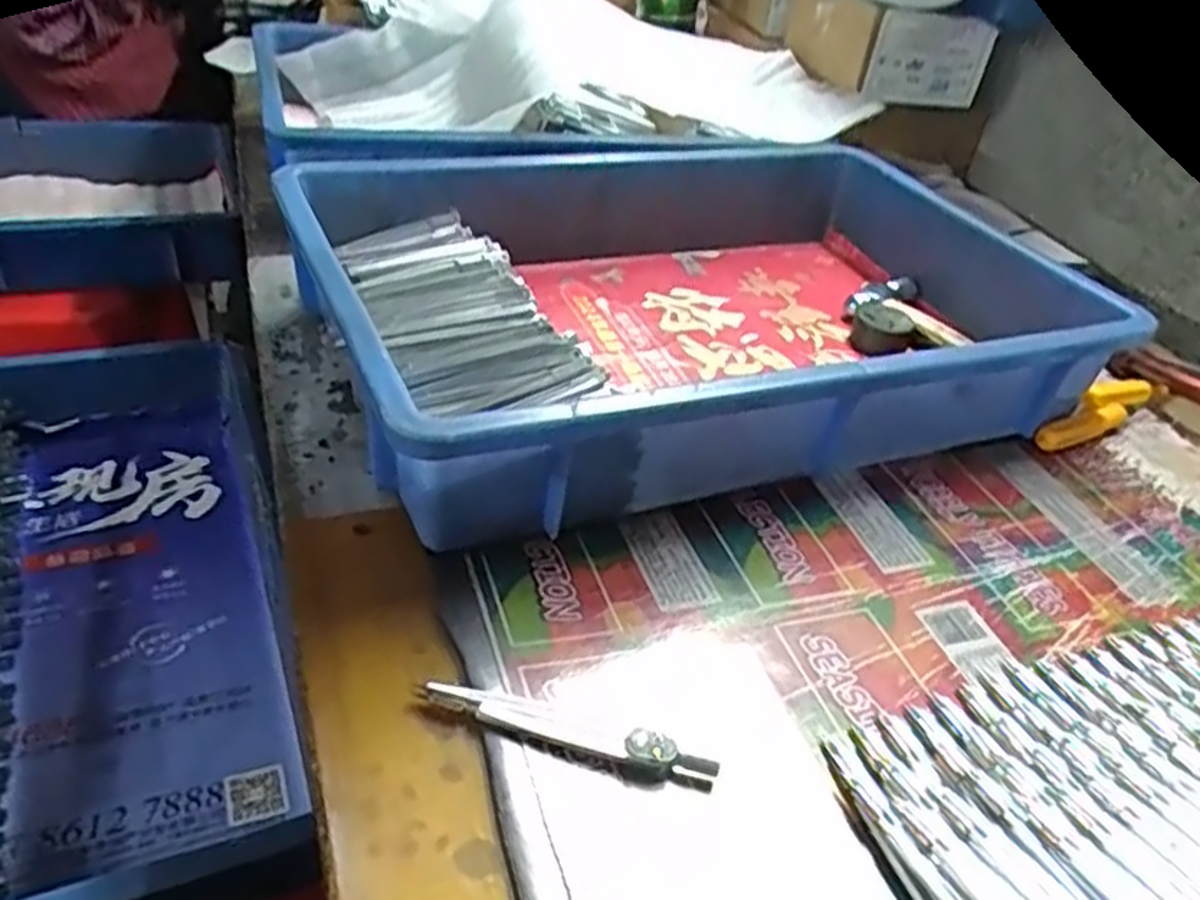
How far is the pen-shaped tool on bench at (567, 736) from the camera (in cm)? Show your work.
Edges: (417, 695), (720, 773)
True size ~ 11.3 cm
Size in pixels = sqrt((720 - 417)**2 + (773 - 695)**2) = 313 px
Focal length ~ 910 px
Distance from the camera = focal length * true size / size in pixels = 910 * 11.3 / 313 = 32.9 cm
